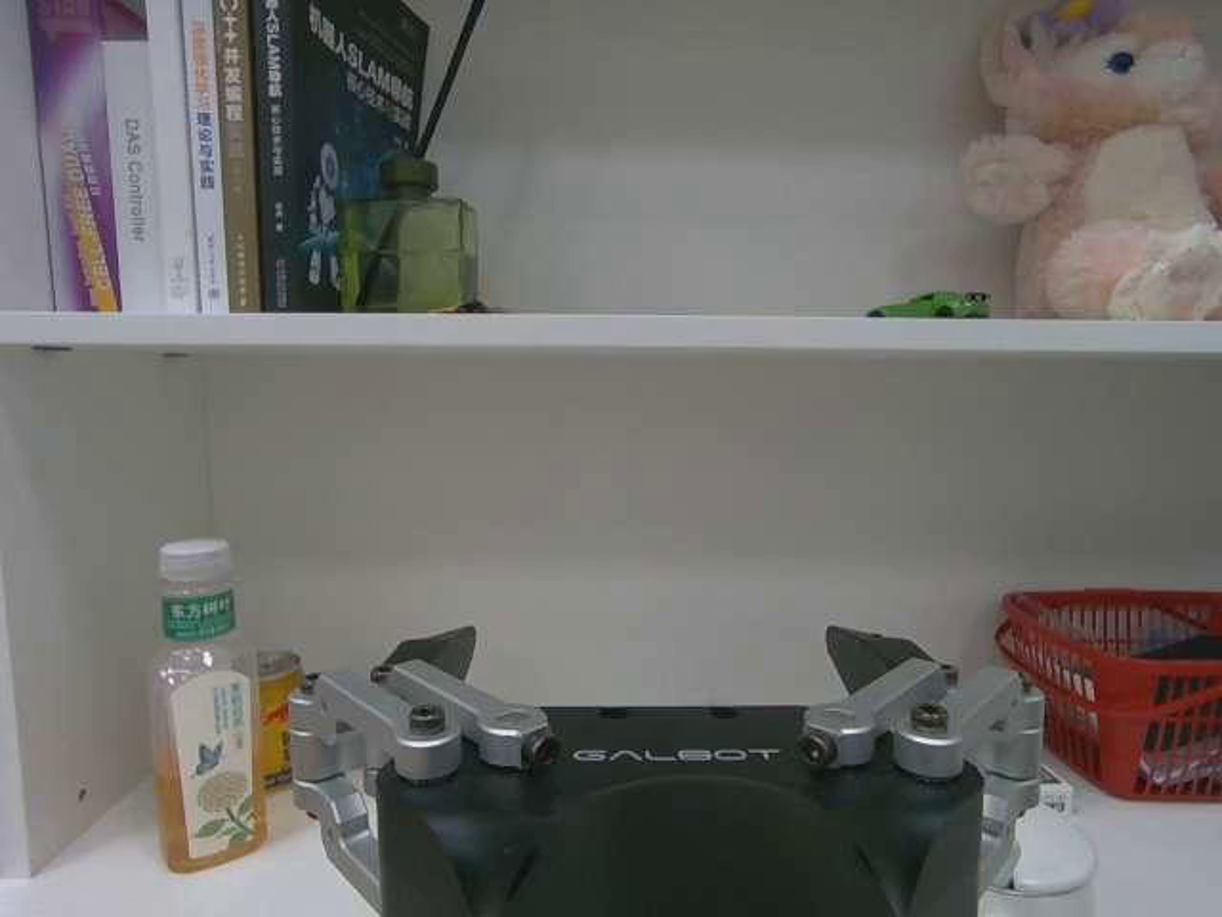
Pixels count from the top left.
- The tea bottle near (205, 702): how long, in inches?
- 8.2in
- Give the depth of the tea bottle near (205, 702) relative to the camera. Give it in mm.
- 463mm
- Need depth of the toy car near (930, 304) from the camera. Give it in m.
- 0.507m
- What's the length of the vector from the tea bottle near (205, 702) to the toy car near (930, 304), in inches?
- 21.0in
